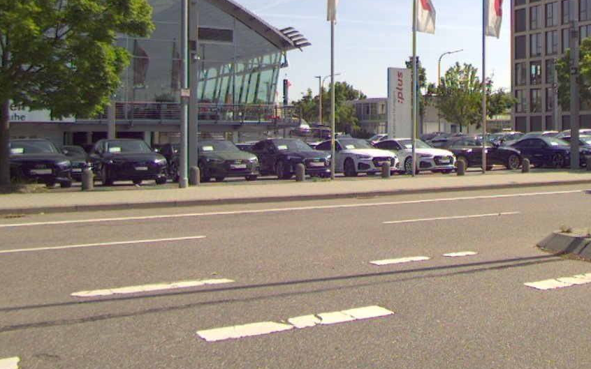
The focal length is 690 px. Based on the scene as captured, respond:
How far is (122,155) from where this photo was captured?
65.6 feet

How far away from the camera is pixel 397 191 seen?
16.7 m

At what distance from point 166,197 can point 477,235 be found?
806cm

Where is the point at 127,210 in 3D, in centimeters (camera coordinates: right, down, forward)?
(-308, 44, 1308)

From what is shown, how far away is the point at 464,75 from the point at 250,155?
1340 inches

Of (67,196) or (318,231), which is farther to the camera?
(67,196)

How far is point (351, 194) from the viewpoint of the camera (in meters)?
15.8

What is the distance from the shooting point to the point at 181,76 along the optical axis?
17233 mm

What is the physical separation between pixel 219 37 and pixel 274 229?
29920 mm

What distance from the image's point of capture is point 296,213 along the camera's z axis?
1191cm

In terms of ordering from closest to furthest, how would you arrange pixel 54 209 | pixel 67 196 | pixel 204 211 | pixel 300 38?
pixel 204 211
pixel 54 209
pixel 67 196
pixel 300 38

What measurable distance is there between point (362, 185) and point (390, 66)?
13.8m

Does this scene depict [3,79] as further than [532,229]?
Yes

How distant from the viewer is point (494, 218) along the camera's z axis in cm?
1061

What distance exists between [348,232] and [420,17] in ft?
49.7

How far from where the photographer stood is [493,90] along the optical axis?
2214 inches

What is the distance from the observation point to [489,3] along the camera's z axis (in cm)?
2359

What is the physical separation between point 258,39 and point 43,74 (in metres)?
25.0

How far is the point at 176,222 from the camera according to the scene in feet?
35.8

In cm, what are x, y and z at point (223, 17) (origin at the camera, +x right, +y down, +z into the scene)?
(-425, -955, 4052)

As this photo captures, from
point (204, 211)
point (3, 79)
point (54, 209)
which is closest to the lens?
point (204, 211)

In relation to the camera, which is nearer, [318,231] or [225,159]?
[318,231]

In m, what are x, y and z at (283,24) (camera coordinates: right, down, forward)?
(-0.64, -8.98, 39.70)
